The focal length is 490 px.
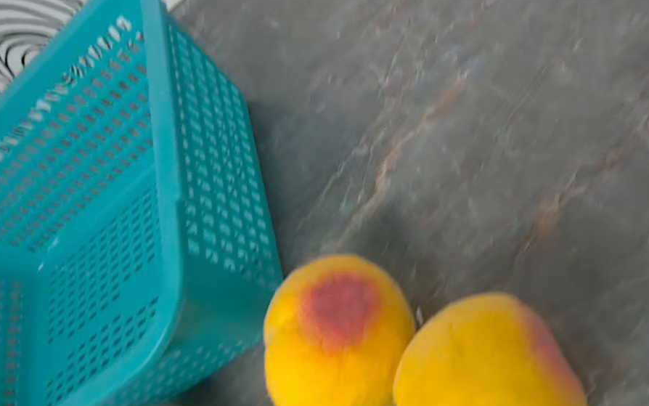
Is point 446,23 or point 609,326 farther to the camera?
point 446,23

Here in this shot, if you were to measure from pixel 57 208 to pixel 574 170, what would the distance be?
1.483 ft

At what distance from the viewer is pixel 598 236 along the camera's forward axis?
20.9 cm

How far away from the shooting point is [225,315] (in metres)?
0.272

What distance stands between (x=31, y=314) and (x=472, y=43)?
46.0cm

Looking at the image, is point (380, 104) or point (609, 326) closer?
point (609, 326)

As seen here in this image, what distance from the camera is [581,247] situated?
21.3 centimetres

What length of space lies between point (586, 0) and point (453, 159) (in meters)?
0.113

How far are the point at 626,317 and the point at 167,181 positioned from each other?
0.727 ft

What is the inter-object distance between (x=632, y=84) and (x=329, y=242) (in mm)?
201

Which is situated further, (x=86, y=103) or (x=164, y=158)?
(x=86, y=103)

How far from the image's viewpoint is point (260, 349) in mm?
340

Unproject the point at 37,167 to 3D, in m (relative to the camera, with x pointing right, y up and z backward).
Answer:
(-0.222, 0.028, -0.479)

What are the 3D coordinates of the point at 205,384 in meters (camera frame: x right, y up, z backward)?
(-0.074, -0.115, -0.366)

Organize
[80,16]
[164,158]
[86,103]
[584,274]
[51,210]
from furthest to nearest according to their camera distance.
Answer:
[51,210]
[86,103]
[80,16]
[164,158]
[584,274]

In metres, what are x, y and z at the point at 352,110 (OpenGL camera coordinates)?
(0.022, 0.060, -0.345)

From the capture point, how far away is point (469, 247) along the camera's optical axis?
0.837 ft

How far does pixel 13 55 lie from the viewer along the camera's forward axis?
66.0cm

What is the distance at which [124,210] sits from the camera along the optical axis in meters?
0.496

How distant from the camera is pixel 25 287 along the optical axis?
54.3cm

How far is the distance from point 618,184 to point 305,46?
0.871 feet

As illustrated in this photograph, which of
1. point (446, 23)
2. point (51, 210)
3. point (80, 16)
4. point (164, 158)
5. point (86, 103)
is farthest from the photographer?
point (51, 210)

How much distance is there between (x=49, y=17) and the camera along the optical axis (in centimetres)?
62.2
